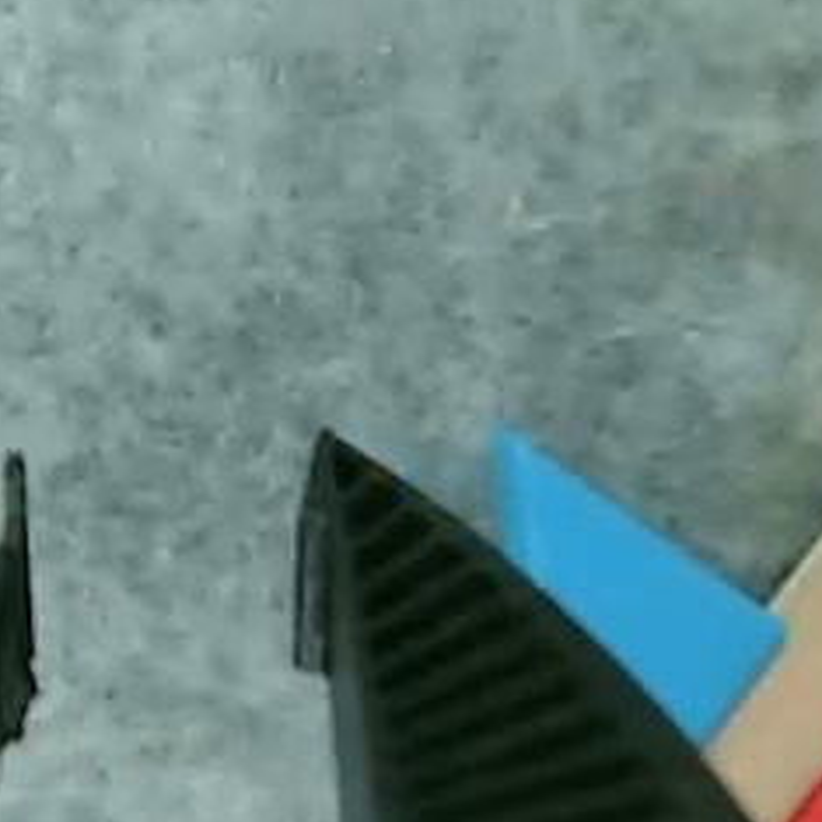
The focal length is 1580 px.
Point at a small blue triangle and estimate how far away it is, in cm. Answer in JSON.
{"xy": [697, 641], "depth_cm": 14.4}
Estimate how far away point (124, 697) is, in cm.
14.7
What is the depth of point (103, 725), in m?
0.148
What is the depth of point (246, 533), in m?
0.146
